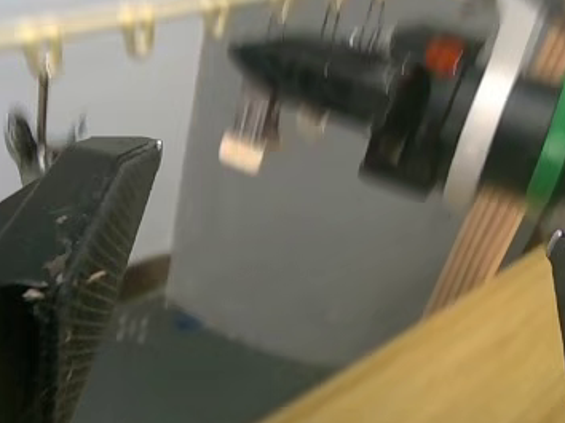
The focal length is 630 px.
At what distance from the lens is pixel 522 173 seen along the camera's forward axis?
218mm

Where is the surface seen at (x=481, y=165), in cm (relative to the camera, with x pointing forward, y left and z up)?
(22.0, -7.0, 1.6)

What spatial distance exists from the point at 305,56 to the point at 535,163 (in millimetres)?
90

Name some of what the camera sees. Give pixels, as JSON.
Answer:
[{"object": "clip hanger", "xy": [130, 34]}]

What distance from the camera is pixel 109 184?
76 mm

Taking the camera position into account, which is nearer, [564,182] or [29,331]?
[29,331]

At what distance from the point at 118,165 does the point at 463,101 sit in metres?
0.163

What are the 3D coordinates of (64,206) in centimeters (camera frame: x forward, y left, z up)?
(7.2, 2.4, 0.1)

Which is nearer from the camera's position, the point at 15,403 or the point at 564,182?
the point at 15,403

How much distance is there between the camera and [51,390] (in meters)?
0.067

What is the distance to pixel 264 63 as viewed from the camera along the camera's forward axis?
23.6cm

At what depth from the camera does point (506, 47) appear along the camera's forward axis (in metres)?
0.210

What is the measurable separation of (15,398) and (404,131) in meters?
0.177

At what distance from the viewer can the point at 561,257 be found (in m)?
0.104

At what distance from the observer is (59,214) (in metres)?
0.071

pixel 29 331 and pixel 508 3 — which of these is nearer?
pixel 29 331

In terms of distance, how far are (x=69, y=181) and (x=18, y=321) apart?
0.060 ft

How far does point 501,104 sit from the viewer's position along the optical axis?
0.697ft
